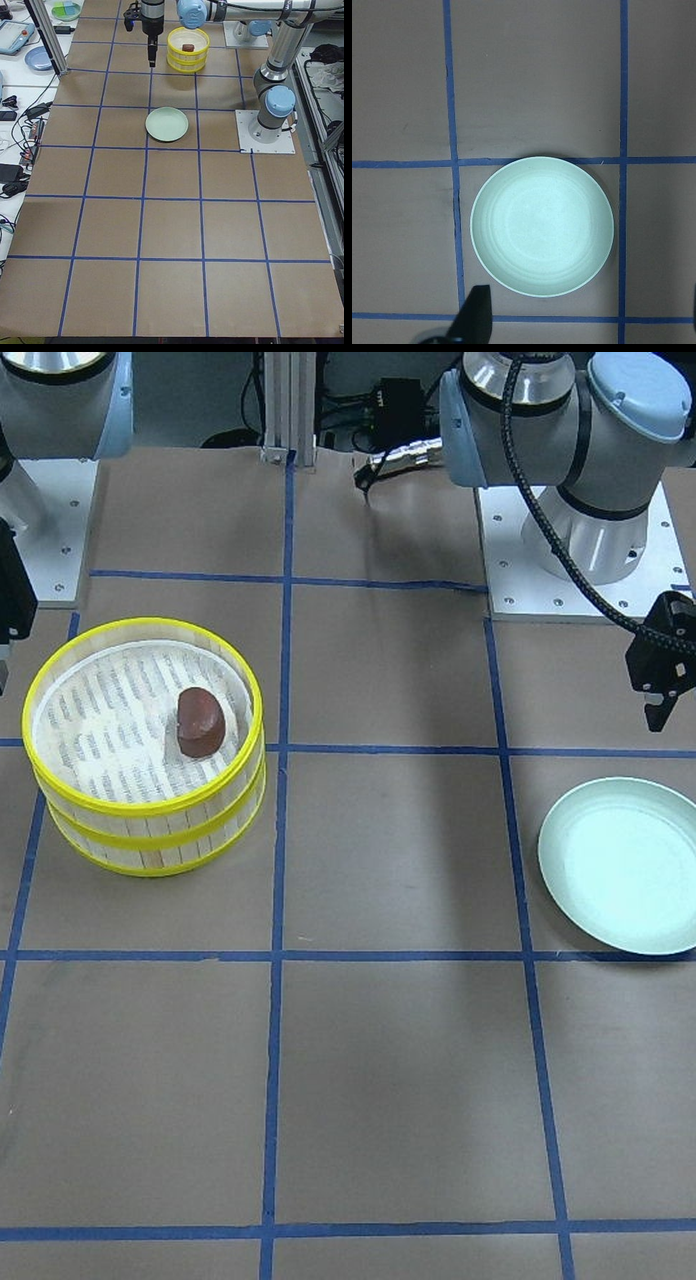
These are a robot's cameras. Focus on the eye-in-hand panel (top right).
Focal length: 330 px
Report the depth value at the plate seen at x=542, y=226.
Answer:
19.0in
how wide the plate seen at x=542, y=226 is?
Answer:
7.9in
